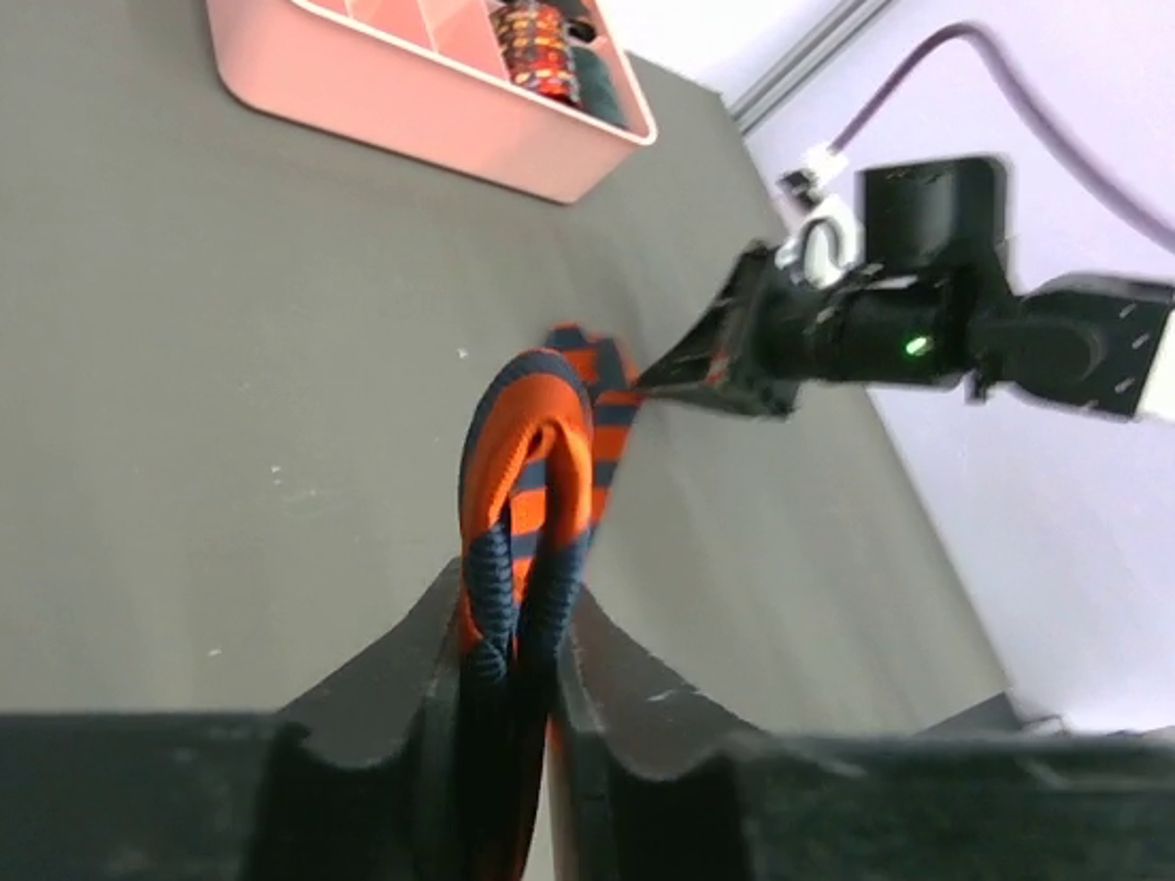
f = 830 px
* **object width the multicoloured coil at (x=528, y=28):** 4.4 cm.
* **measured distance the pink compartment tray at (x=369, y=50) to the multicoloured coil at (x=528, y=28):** 14.5 cm.
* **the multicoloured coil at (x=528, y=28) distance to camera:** 55.3 cm.
